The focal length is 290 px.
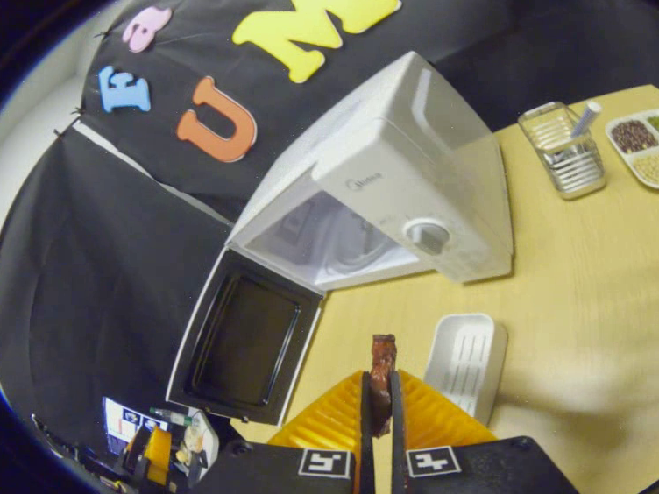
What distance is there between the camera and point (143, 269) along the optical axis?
1.02 meters

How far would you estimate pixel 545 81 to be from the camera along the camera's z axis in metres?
0.36

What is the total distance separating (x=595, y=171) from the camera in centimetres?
22.6

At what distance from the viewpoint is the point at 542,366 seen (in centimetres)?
20.4

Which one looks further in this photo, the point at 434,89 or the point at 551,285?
the point at 434,89

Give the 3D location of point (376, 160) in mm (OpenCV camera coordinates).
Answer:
(35, -79, 212)

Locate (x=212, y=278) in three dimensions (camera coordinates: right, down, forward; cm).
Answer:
(-21.8, 6.1, 48.5)

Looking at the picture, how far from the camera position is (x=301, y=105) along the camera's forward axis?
68.5 cm

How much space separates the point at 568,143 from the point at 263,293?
0.57 m

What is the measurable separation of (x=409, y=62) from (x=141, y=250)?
3.970ft

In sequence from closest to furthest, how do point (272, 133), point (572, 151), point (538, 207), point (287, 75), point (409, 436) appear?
point (409, 436) → point (572, 151) → point (538, 207) → point (287, 75) → point (272, 133)

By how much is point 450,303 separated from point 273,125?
73.7 centimetres

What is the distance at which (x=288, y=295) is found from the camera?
551 mm

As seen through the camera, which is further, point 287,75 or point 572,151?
point 287,75

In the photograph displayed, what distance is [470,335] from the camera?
0.29 metres

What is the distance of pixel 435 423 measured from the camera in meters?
0.07

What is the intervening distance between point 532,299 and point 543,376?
0.11m

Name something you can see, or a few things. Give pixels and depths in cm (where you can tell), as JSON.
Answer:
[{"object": "clear utensil rack", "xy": [563, 150]}, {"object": "microwave oven", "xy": [410, 178], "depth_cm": 21.8}, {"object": "wooden tabletop", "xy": [638, 292]}, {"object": "white ridged tray", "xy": [464, 359], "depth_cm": 27.4}, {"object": "food", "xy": [383, 370]}]
